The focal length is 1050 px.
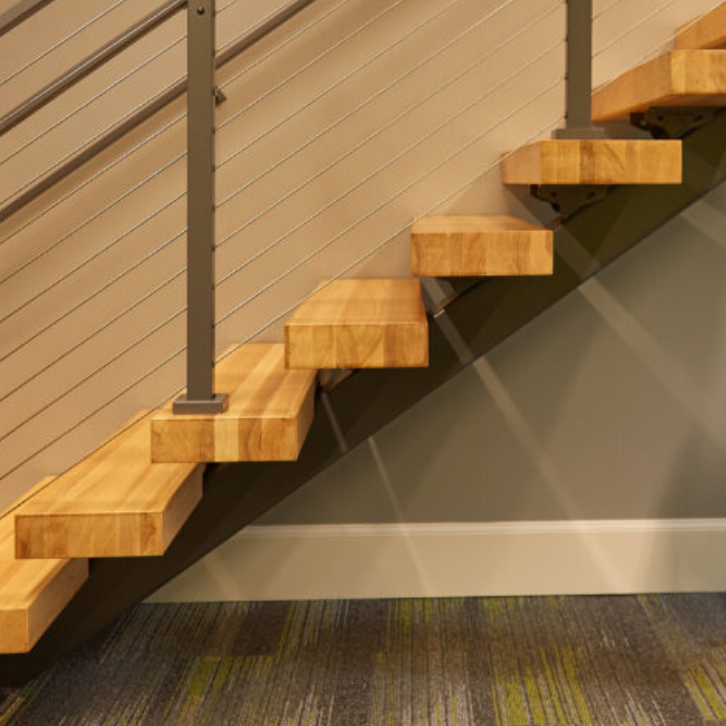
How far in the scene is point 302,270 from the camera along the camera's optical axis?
290 centimetres

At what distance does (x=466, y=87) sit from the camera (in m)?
2.86

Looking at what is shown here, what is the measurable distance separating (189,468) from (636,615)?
4.45 feet

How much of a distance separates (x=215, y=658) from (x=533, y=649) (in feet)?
2.56

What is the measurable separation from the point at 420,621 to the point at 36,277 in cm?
140

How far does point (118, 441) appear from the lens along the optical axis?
95.8 inches

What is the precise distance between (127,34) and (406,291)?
923 mm

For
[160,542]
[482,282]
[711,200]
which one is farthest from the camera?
[711,200]

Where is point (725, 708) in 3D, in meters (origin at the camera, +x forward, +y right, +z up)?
(2.32, 0.79, -0.75)

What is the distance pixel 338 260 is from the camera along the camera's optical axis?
291 centimetres

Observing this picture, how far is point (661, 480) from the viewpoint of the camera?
118 inches

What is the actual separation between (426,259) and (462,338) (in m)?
0.47

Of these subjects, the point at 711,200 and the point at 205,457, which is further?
the point at 711,200

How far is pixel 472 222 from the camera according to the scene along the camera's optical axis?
2.48 m

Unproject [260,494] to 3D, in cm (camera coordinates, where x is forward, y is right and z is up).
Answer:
(240, -23, -29)

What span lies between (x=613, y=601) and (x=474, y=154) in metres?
1.30

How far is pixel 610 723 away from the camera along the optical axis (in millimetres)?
2274

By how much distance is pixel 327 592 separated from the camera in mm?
3002

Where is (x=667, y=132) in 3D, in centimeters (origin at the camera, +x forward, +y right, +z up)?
(241, 72, 54)

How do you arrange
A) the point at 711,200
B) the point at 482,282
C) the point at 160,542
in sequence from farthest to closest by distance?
the point at 711,200 > the point at 482,282 > the point at 160,542

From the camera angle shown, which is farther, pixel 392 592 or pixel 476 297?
pixel 392 592

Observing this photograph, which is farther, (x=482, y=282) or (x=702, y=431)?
(x=702, y=431)

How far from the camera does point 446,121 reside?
286 centimetres
